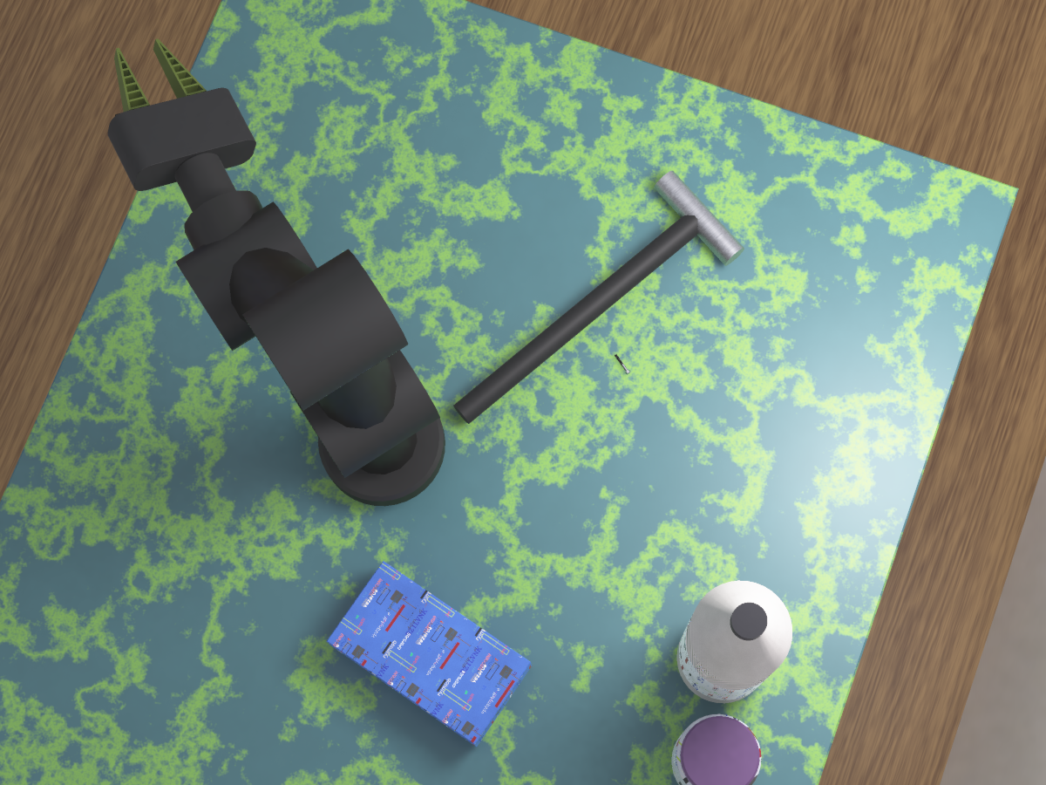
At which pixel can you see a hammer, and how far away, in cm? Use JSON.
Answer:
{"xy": [609, 291], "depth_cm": 198.6}

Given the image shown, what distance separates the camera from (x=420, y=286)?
201.9 centimetres

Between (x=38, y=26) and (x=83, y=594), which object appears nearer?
(x=83, y=594)

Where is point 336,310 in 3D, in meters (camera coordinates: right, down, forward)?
(-0.152, -0.067, 1.596)

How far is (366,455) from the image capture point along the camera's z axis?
177.7cm

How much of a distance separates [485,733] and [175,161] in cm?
62.1

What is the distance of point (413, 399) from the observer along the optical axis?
1765mm

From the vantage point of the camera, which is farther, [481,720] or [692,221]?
[692,221]

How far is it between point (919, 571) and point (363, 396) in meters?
1.325

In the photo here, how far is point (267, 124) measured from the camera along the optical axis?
2.065 m

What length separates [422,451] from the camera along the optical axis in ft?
6.375

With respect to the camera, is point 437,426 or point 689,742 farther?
point 437,426

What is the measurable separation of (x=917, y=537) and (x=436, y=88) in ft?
3.664

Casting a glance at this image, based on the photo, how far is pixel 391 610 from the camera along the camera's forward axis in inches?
74.82

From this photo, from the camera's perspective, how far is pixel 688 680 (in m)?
1.879

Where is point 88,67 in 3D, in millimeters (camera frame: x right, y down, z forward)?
(-665, -497, 3002)

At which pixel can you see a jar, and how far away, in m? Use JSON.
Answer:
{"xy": [716, 753], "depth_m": 1.790}

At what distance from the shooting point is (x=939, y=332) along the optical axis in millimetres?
1994

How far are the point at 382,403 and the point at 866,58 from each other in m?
1.490
